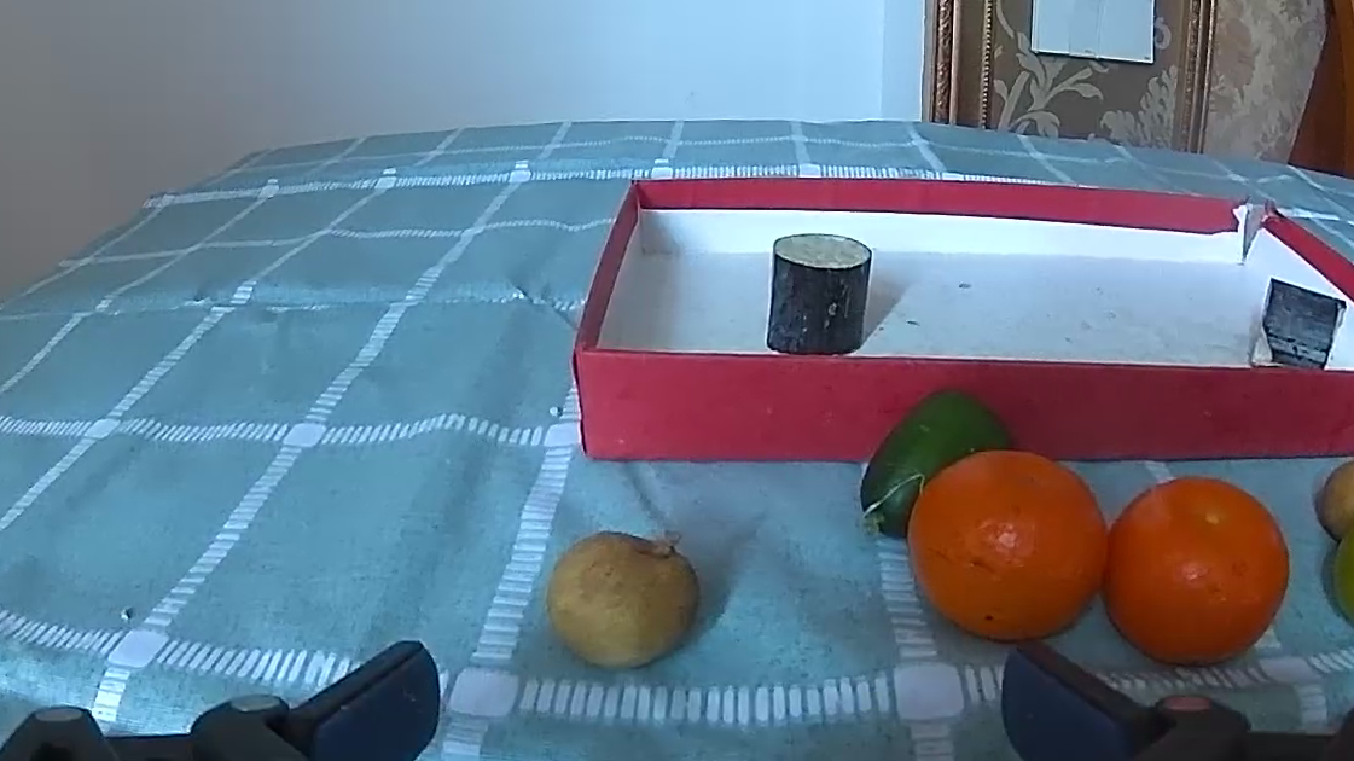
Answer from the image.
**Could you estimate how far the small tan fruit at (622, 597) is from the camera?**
Around 18 centimetres

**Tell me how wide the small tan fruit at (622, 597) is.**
Around 3 centimetres

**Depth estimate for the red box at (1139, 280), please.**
Around 38 centimetres

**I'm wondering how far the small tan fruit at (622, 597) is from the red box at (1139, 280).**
Around 31 centimetres

